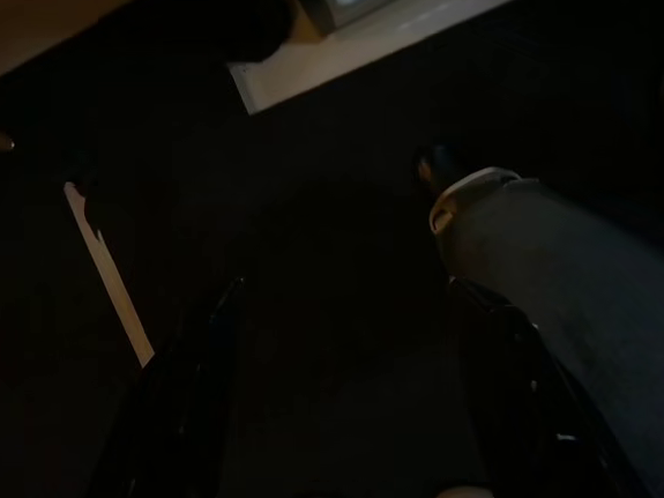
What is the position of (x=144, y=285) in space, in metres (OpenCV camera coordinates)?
(-0.278, 0.055, 0.694)

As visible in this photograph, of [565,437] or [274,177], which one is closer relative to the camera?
[565,437]

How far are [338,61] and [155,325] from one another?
460 mm

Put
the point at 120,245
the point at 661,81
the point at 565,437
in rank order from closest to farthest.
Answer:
the point at 565,437 → the point at 661,81 → the point at 120,245

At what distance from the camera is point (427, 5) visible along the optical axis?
1.878 feet

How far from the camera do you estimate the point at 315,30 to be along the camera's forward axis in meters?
0.569

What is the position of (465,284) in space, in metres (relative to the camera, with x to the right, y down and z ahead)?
(0.030, 0.008, 0.107)

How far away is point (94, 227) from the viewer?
69.1 centimetres

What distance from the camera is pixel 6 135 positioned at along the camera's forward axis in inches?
27.00

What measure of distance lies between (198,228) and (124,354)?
0.797ft

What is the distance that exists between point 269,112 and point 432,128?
21.5 cm

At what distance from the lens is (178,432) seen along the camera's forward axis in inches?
2.66

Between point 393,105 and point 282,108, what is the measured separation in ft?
0.478

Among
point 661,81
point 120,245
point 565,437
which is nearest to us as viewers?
point 565,437

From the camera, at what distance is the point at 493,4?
0.562m

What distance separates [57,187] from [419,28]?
1.842 feet

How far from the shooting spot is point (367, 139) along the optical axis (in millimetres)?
611

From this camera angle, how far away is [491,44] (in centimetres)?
57.1

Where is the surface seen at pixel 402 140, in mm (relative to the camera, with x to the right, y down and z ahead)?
(90, -140, 604)

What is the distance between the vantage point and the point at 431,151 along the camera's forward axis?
0.599m

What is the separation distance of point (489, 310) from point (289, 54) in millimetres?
586

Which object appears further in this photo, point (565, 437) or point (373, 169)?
point (373, 169)
